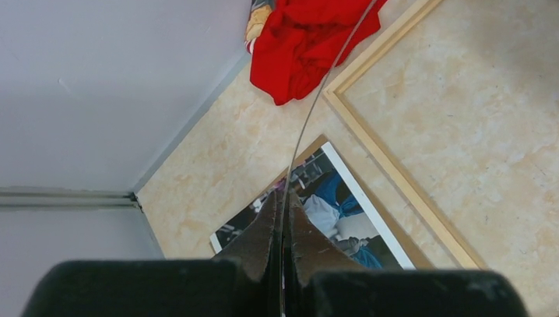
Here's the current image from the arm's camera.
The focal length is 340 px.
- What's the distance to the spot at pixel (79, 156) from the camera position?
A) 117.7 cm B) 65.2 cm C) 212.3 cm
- B) 65.2 cm
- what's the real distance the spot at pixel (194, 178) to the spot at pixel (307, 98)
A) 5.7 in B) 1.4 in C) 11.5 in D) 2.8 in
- C) 11.5 in
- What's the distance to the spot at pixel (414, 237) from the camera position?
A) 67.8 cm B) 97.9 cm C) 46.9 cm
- C) 46.9 cm
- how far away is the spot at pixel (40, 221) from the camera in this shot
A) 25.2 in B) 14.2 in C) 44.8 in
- A) 25.2 in
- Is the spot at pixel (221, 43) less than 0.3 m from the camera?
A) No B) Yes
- A) No
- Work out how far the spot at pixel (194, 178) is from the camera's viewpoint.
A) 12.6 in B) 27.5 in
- B) 27.5 in
